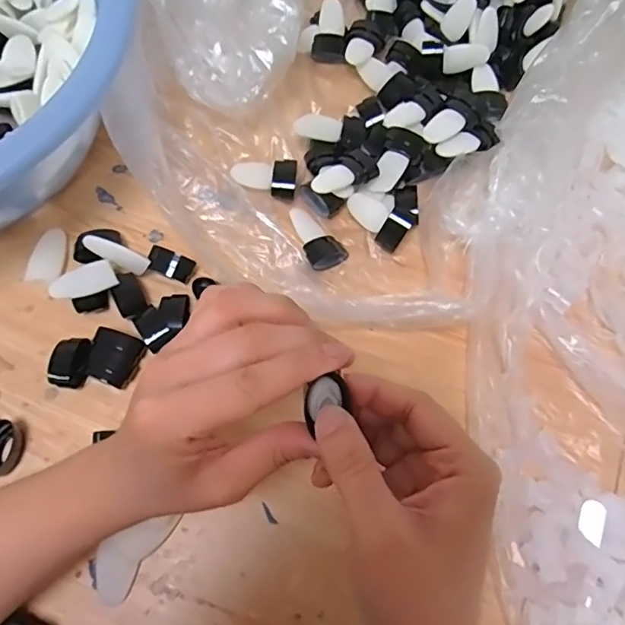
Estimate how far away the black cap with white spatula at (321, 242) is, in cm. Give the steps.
Edge pixels: (294, 207), (334, 266)
Physical size ~ 5.4 cm
Size in pixels = sqrt((334 - 294)**2 + (266 - 207)**2) = 71 px
Focal length ~ 520 px
Depth = focal length * physical size / size in pixels = 520 * 5.4 / 71 = 39.5 cm
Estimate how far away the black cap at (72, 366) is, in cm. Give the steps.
Edge pixels: (72, 338), (71, 388)
Physical size ~ 3.4 cm
Size in pixels = sqrt((72 - 71)**2 + (388 - 338)**2) = 50 px
Depth = focal length * physical size / size in pixels = 520 * 3.4 / 50 = 35.4 cm
